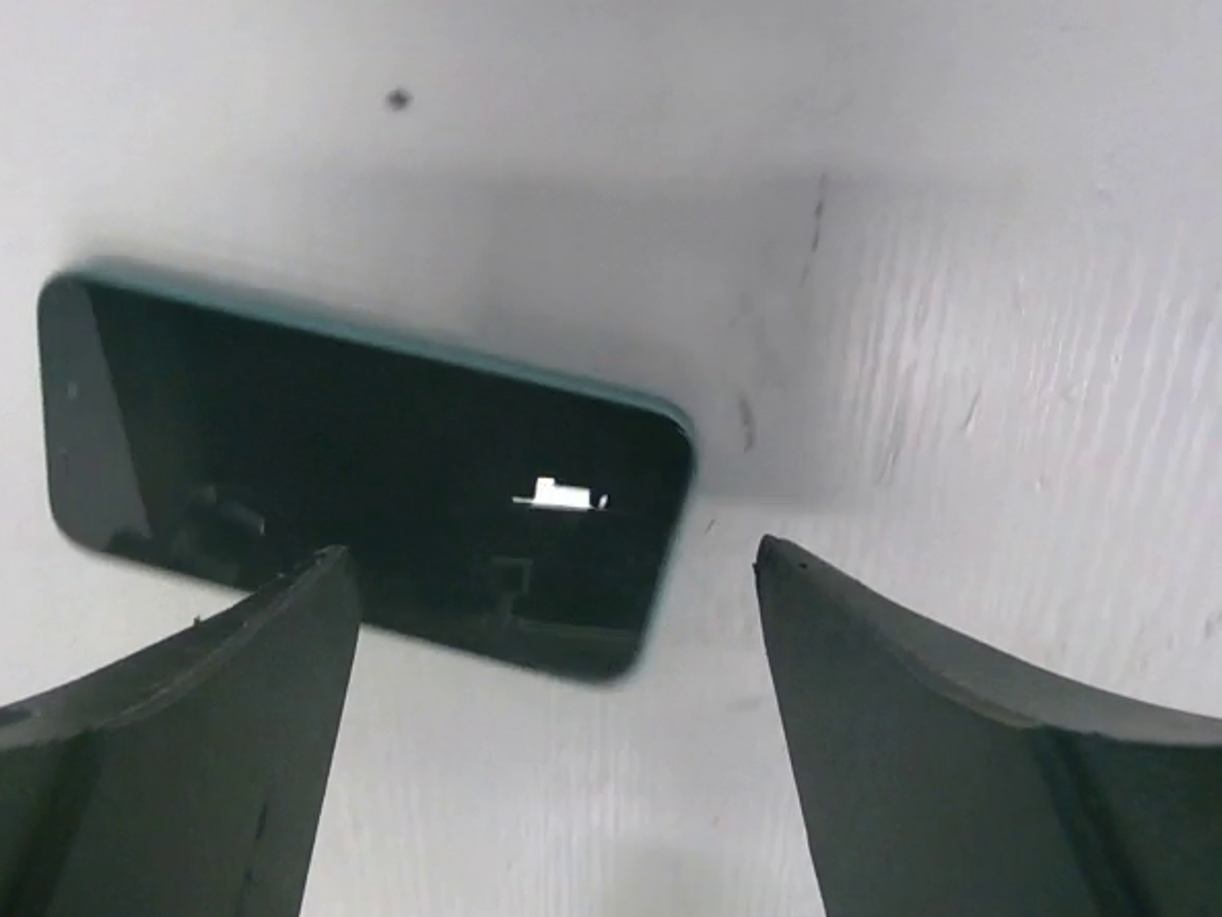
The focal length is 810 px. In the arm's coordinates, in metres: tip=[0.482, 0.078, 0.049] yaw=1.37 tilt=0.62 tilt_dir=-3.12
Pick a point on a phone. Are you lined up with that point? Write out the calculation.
Phone: pixel (367, 474)
Spot straight below the gripper: (579, 509)
Gap right in the image ~ -0.047 m
Gap up in the image ~ 0.007 m
Image right, in the arm's axes = (cos(yaw), sin(yaw)) = (cos(1.37), sin(1.37)) = (0.199, 0.980)
Image up, in the arm's axes = (-sin(yaw), cos(yaw)) = (-0.980, 0.199)
Move = gap right * image right + gap up * image up = -0.047 * (0.199, 0.980) + 0.007 * (-0.980, 0.199) = (-0.016, -0.045) m
New position = tip + move = (0.482, 0.078) + (-0.016, -0.045) = (0.466, 0.033) m
Distance to move = sqrt((-0.016)**2 + (-0.045)**2) = 0.048 m
Lined up (within 0.02 m)? 0.048 >= 0.02, so no
